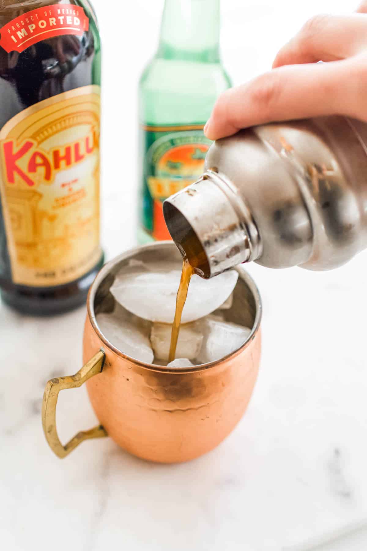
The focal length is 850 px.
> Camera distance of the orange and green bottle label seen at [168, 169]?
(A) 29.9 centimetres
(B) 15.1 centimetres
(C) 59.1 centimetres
(C) 59.1 centimetres
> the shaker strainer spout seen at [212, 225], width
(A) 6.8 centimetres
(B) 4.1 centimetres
(B) 4.1 centimetres
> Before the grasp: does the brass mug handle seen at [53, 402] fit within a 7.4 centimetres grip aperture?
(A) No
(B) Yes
(B) Yes
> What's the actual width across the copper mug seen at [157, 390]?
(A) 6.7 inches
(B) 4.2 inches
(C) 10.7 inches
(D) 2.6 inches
(B) 4.2 inches
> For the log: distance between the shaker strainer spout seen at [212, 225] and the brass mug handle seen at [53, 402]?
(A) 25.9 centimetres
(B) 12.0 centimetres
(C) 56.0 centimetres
(B) 12.0 centimetres
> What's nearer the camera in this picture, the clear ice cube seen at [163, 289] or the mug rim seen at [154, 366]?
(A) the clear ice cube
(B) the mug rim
(B) the mug rim
